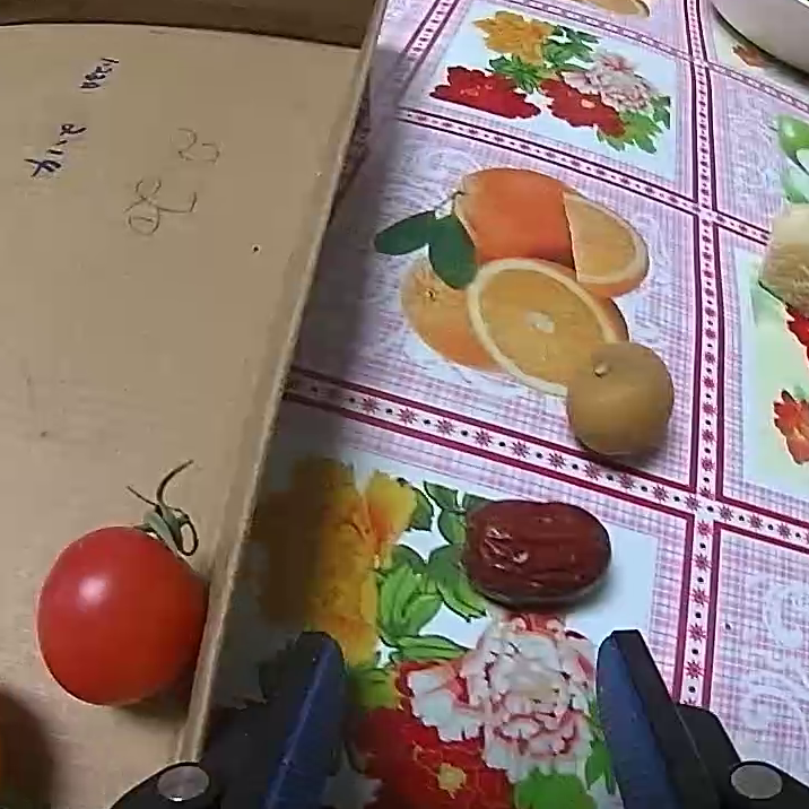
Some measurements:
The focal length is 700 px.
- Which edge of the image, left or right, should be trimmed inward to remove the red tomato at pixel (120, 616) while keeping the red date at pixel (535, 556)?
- Left.
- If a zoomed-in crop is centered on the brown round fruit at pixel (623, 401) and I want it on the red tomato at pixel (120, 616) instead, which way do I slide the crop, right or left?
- Left.
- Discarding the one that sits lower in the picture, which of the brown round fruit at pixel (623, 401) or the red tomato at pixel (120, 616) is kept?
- The brown round fruit.
